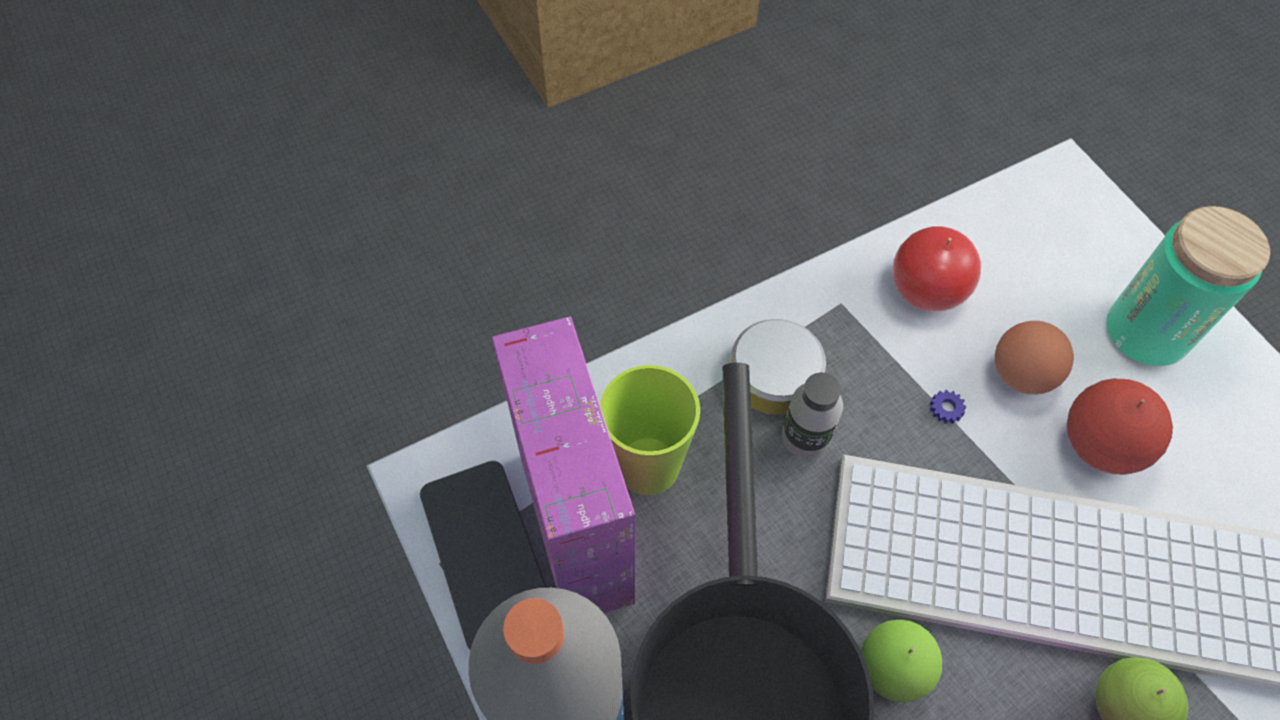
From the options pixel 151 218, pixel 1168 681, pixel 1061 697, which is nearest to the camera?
pixel 1168 681

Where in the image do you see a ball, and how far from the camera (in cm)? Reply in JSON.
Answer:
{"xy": [1034, 357], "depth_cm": 89.0}

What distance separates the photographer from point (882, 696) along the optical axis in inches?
31.14

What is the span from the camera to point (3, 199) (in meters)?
2.09

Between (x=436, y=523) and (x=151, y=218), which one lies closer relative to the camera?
(x=436, y=523)

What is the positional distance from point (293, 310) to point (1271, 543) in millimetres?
1645

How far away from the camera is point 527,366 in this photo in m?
0.71

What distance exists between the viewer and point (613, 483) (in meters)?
0.67

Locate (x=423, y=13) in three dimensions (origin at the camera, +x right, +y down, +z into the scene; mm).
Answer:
(-497, -796, 2354)

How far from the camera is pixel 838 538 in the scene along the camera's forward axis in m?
0.86

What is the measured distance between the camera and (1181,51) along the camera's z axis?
2307 millimetres

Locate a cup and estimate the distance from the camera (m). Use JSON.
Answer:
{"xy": [650, 424], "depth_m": 0.892}

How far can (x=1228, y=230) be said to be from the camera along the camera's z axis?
84.8 centimetres

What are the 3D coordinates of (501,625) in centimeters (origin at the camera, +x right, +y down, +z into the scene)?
(-7.6, 14.6, 56.6)

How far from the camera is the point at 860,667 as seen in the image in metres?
0.73

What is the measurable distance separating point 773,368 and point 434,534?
327mm

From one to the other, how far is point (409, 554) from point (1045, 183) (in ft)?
2.40

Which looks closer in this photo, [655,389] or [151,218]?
[655,389]

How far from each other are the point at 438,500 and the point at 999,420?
50.4cm
